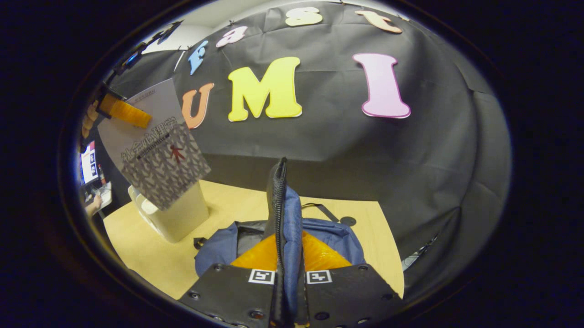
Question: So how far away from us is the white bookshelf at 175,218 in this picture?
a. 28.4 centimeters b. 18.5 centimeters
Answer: a

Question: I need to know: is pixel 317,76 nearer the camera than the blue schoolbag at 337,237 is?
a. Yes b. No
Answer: b

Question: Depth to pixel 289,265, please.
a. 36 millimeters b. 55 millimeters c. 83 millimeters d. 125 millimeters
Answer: c

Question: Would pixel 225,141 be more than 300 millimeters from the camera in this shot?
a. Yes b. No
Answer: a

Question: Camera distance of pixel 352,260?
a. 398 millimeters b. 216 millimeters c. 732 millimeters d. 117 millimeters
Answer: b

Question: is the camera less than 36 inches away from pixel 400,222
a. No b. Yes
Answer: b

